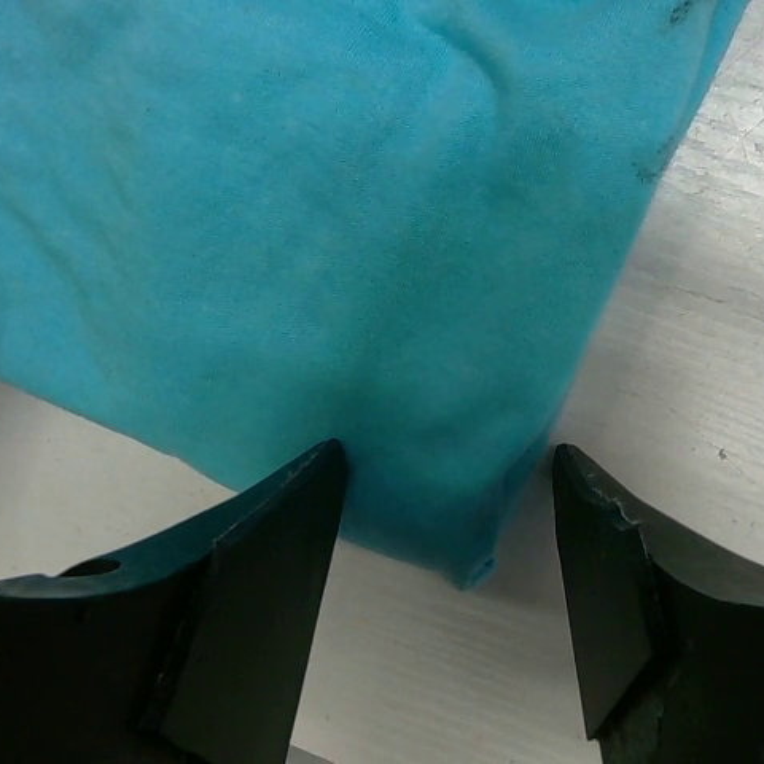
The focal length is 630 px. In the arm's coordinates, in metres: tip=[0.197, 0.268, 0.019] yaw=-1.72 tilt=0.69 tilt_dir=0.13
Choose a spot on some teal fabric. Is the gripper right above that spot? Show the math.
Teal fabric: pixel (269, 226)
Where the gripper would land: (446, 460)
Offset right in the picture ~ -0.034 m
Offset up in the picture ~ 0.054 m
Picture right, in the arm's axes = (cos(yaw), sin(yaw)) = (cos(-1.72), sin(-1.72)) = (-0.149, -0.989)
Picture up, in the arm's axes = (-sin(yaw), cos(yaw)) = (0.989, -0.149)
Move = offset right * picture right + offset up * picture up = -0.034 * (-0.149, -0.989) + 0.054 * (0.989, -0.149) = (0.058, 0.026) m
Goal = tip + move = (0.197, 0.268) + (0.058, 0.026) = (0.255, 0.294) m
Length of the move = sqrt(0.058**2 + 0.026**2) = 0.064 m
Lined up (within 0.02 m)? 0.064 >= 0.02, so no
